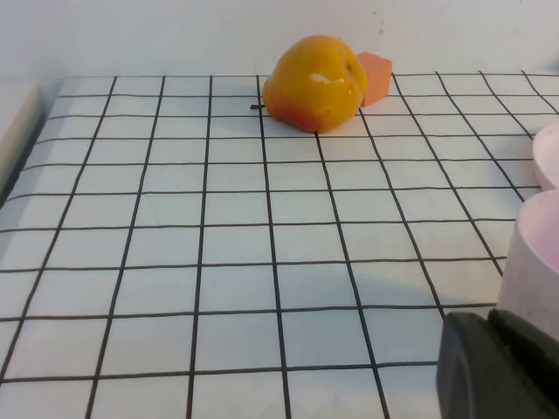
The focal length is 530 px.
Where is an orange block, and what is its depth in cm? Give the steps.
Pixel: (373, 78)
Opposite edges: (372, 53), (379, 101)
Span in pixels = sqrt((379 - 372)**2 + (101 - 53)**2) = 49 px
Physical span ~ 4.7 cm
Depth = focal length * physical span / span in pixels = 530 * 4.7 / 49 = 50.8 cm
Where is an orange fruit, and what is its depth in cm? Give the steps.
Pixel: (314, 83)
Opposite edges: (293, 125), (344, 43)
Span in pixels = sqrt((344 - 293)**2 + (125 - 43)**2) = 97 px
Physical span ~ 8.3 cm
Depth = focal length * physical span / span in pixels = 530 * 8.3 / 97 = 45.4 cm
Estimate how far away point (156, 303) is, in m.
0.322
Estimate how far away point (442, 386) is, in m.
0.112
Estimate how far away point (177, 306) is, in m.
0.321
